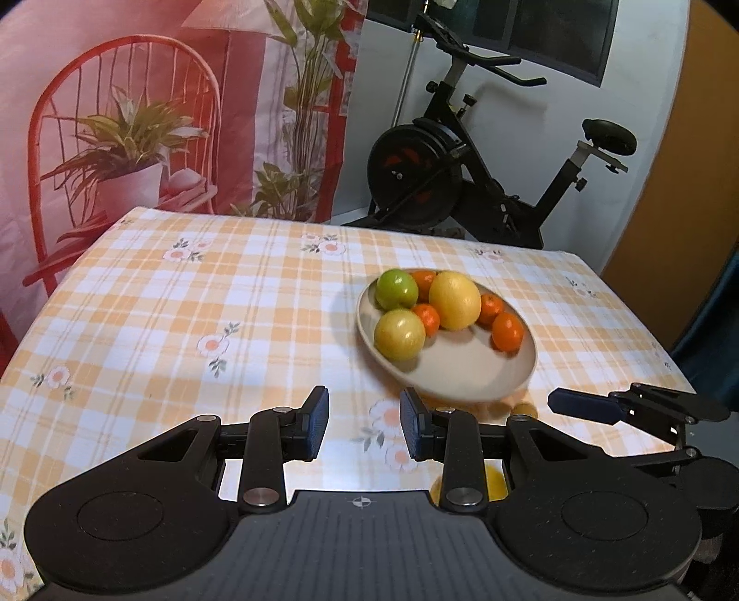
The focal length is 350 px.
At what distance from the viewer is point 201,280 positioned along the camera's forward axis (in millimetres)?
368

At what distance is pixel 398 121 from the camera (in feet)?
5.011

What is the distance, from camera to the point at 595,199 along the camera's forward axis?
3.722ft

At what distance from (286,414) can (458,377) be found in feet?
0.796

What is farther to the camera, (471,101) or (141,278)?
(471,101)

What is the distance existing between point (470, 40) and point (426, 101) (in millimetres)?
430

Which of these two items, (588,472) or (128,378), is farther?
(128,378)

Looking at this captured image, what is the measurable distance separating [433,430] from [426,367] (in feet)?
0.715

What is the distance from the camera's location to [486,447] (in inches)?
3.67

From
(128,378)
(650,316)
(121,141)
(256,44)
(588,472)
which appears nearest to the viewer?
(588,472)

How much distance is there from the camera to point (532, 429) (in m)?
0.085

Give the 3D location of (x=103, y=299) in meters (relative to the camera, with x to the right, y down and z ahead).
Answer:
(-0.294, -0.015, 0.313)

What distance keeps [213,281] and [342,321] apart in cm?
15.9

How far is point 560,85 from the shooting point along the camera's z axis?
101.0 cm

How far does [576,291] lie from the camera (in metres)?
0.503

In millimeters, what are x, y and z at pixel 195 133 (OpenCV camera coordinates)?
(-324, -350, 551)

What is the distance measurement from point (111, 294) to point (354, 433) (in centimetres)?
31.1

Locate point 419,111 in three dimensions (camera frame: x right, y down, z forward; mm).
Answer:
(282, -994, 1480)

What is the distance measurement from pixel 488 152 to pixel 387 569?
64.44 inches

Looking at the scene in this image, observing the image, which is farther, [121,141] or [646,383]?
[121,141]

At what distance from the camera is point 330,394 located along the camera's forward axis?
0.284 m

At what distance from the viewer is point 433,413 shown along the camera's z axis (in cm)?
11.2

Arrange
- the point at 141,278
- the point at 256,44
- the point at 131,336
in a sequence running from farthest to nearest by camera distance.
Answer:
the point at 256,44
the point at 141,278
the point at 131,336
